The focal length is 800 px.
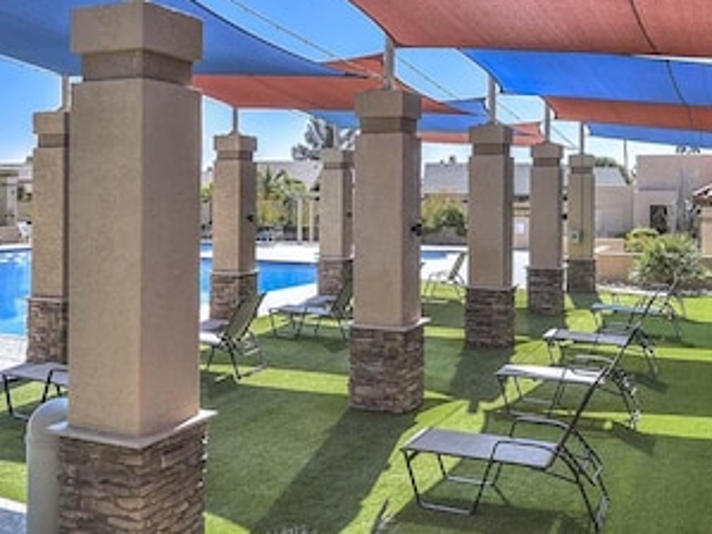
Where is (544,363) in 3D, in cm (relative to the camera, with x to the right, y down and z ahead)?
(255, 128, 1085)

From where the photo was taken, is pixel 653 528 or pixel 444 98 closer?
pixel 653 528

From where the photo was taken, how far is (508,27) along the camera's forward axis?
792 cm

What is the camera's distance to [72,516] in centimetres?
500

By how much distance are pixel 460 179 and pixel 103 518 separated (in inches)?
1546

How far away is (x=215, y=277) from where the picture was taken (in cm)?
1427

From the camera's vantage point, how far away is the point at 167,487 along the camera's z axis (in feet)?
16.4

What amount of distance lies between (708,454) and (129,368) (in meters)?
5.05

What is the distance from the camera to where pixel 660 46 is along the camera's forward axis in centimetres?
795

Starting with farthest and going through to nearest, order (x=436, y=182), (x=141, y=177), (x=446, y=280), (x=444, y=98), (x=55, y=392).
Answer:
(x=436, y=182) → (x=446, y=280) → (x=444, y=98) → (x=55, y=392) → (x=141, y=177)

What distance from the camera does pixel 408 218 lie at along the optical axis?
8.37 metres

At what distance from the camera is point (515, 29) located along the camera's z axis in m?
8.01

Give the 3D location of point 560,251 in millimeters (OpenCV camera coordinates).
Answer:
(3853, -312, 14884)

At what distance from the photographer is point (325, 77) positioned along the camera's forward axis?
11.6 metres

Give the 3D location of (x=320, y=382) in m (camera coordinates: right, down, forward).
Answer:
(-0.42, 1.36, 9.81)

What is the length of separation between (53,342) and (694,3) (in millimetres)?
8449

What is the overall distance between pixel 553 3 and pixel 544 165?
8.08 meters

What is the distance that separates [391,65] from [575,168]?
10.7 meters

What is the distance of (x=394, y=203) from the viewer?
8.22 m

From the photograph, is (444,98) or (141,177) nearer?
(141,177)

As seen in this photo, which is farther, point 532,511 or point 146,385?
point 532,511

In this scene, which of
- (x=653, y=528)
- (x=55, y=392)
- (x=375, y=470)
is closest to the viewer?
(x=653, y=528)

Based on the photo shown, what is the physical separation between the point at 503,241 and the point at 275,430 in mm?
5183
